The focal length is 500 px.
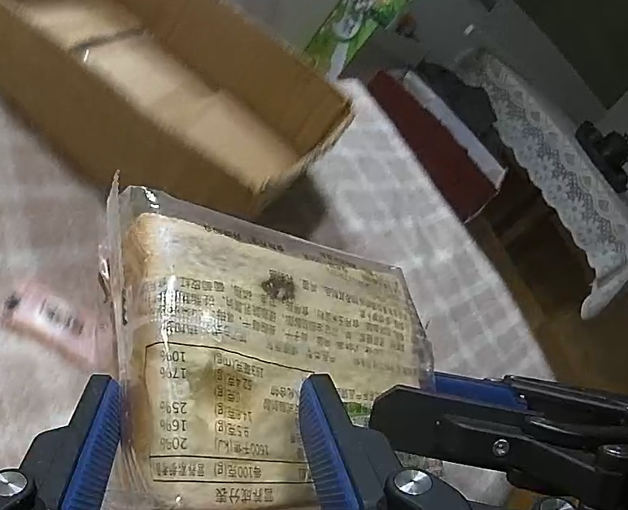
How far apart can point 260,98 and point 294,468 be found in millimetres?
289

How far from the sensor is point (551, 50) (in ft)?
4.45

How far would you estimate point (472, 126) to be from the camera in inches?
43.23

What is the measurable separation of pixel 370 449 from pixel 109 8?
382mm

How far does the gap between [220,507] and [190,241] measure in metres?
0.07

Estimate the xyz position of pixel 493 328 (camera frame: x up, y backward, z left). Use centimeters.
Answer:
(-5.9, -39.5, -15.1)

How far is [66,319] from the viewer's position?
18.4cm

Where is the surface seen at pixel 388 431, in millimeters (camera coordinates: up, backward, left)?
(-50, -136, -23)

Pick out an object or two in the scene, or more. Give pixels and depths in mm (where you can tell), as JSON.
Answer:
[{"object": "open cardboard box", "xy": [138, 84]}, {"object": "wrapped bread loaf", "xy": [262, 353], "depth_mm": 125}]

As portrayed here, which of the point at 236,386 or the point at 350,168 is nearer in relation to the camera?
the point at 236,386

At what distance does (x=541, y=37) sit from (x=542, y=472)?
146.9 centimetres

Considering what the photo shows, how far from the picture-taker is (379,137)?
0.49 m

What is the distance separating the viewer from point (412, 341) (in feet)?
0.57

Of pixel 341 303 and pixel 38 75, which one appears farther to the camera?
pixel 38 75

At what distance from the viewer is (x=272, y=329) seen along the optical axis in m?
0.13

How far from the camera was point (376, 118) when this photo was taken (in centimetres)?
51.2

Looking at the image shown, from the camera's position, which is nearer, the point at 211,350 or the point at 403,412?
the point at 211,350

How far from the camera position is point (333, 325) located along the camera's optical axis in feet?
0.49
